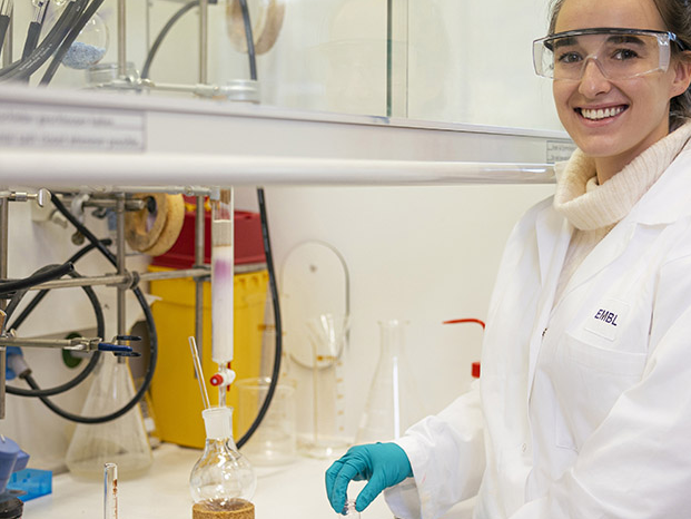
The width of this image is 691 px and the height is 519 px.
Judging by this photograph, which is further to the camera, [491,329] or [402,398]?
[402,398]

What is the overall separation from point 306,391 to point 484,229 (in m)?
0.49

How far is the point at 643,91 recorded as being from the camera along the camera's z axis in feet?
4.34

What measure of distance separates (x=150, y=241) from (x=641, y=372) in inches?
35.7

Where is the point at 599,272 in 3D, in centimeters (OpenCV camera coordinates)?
(35, 2, 131)

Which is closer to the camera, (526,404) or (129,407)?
(526,404)

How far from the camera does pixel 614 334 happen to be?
1.24 metres

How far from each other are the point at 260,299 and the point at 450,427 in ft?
1.87

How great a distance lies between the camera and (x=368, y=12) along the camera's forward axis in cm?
126

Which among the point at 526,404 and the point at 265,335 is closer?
the point at 526,404

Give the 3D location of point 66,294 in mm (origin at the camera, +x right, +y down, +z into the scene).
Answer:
(-506, 64, 1747)

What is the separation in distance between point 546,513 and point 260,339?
0.87 meters

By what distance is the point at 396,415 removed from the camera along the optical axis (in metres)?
1.80

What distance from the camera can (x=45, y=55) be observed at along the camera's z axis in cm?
99

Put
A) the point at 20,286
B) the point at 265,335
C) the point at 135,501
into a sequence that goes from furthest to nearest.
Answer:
the point at 265,335, the point at 135,501, the point at 20,286

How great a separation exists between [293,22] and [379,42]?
0.12 metres

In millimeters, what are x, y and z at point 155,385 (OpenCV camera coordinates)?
(-379, 251, 1917)

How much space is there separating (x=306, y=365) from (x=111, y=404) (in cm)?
42

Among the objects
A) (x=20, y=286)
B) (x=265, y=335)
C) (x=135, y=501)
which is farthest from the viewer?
(x=265, y=335)

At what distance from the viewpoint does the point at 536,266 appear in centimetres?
149

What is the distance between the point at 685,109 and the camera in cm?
145

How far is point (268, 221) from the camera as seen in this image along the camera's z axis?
2036 millimetres

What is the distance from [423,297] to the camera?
1.89 meters
